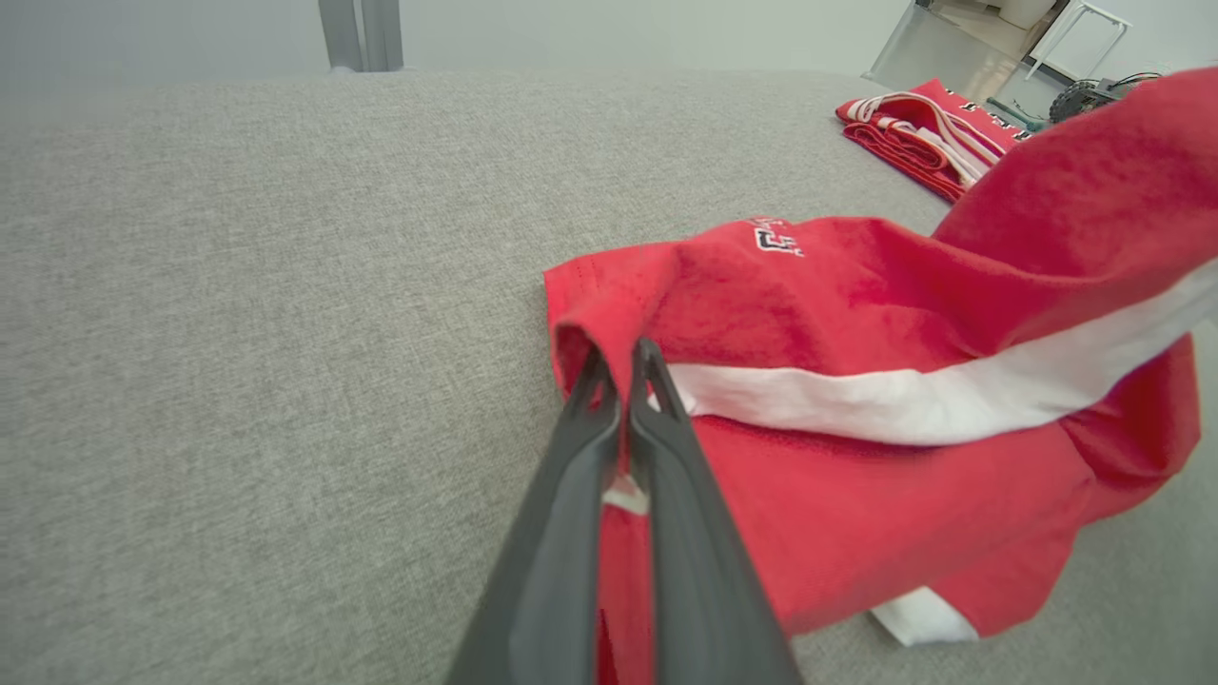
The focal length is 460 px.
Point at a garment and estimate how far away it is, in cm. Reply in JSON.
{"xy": [936, 383], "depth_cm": 14.1}
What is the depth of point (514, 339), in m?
0.151
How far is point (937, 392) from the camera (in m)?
0.139
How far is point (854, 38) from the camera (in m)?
0.865
